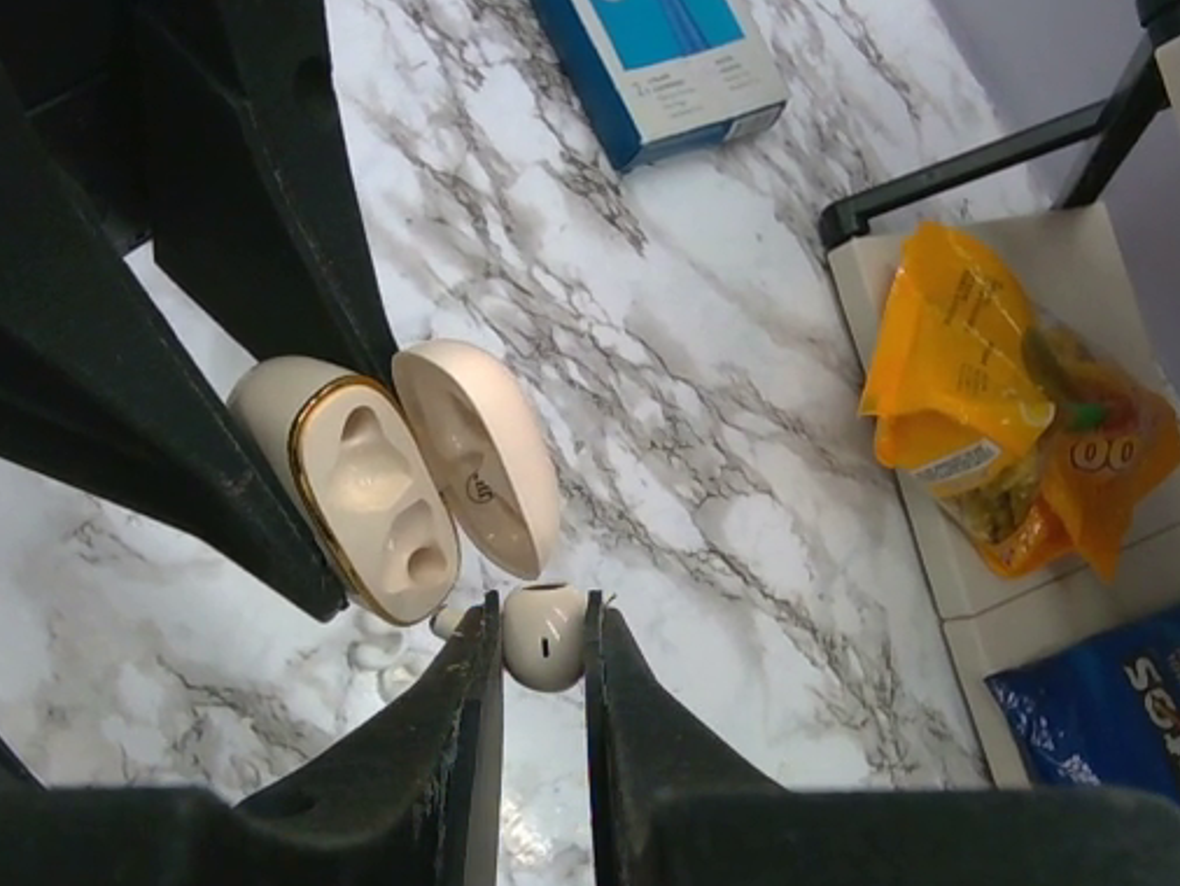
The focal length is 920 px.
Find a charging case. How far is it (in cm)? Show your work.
Location: (383, 472)
Edges: (315, 524), (519, 392)
Size in pixels = √((519 − 315)² + (524 − 392)²) = 243 px
Actual size ≈ 4.0 cm
Depth = focal length × actual size ÷ size in pixels = 920 × 4.0 ÷ 243 = 15.1 cm
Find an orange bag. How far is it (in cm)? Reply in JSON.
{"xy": [1027, 432], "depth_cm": 45.1}
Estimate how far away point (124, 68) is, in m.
0.140
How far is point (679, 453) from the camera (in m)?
0.493
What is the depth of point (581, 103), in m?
0.504
